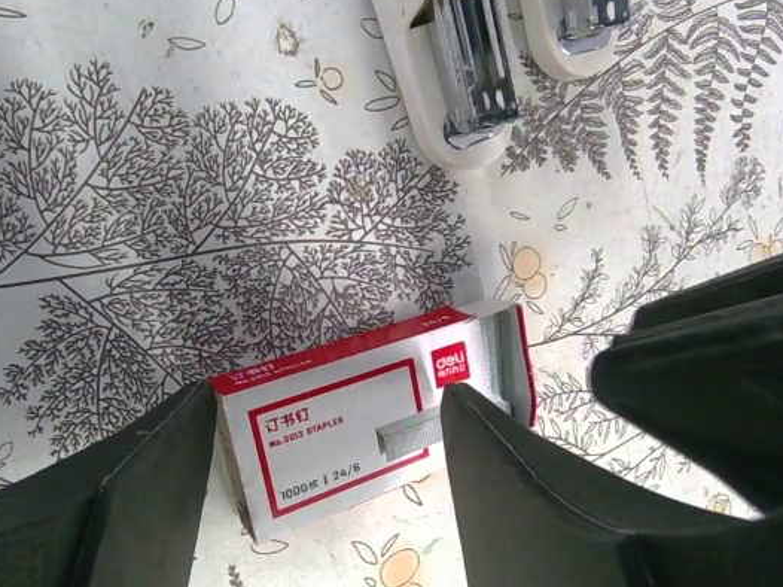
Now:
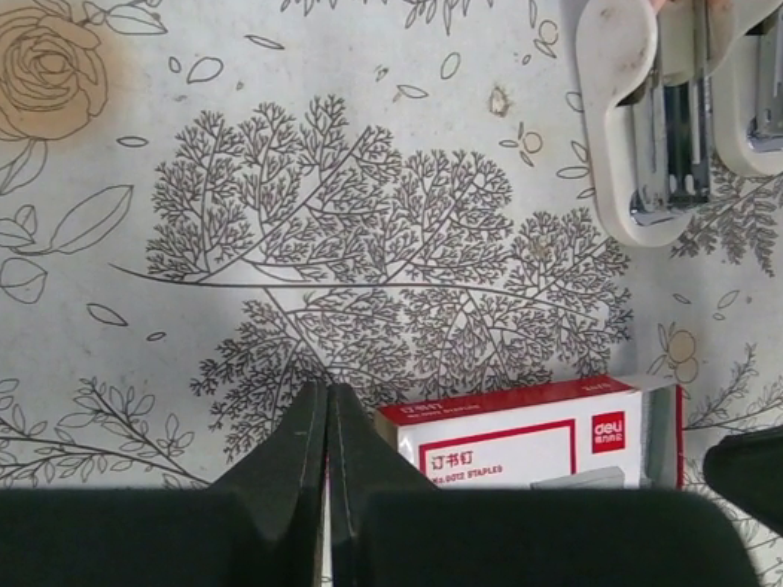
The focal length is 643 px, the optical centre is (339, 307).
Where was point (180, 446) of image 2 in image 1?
[0, 458]
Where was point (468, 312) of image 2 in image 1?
[291, 266]
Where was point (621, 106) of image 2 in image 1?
[415, 27]
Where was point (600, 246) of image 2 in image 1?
[424, 176]
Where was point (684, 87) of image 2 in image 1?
out of view
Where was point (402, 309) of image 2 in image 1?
[219, 275]
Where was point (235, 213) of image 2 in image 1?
[9, 206]
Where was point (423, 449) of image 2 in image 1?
[253, 414]
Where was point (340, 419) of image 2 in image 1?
on the gripper
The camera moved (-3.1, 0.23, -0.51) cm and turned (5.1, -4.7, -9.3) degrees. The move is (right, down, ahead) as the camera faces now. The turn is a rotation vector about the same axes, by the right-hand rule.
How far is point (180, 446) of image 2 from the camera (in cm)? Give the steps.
Same point in image 1: (0, 458)
Lens distortion: small
Corrected for the turn = (0, 458) rotated by (-5.1, 4.7, 9.3) degrees = (35, 460)
Shift in x = 35 − 180 = -145 px
Pixels from centre = 35 − 339 = -304 px
Depth = (focal length × move right − pixels from centre × move ahead) ÷ shift = (643 × (-3.1) − (-304) × (-0.51)) ÷ (-145) = (-1993.3 − 155.04) ÷ (-145) = -2148.34 ÷ (-145) = 14.8 cm
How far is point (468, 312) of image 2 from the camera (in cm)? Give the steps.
Same point in image 1: (291, 266)
Lens distortion: small
Corrected for the turn = (291, 266) rotated by (-5.1, 4.7, 9.3) degrees = (346, 320)
Shift in x = 346 − 468 = -122 px
Pixels from centre = 346 − 339 = 7 px
Depth = (focal length × move right − pixels from centre × move ahead) ÷ shift = (643 × (-3.1) − 7 × (-0.51)) ÷ (-122) = (-1993.3 − (-3.57)) ÷ (-122) = -1989.73 ÷ (-122) = 16.3 cm
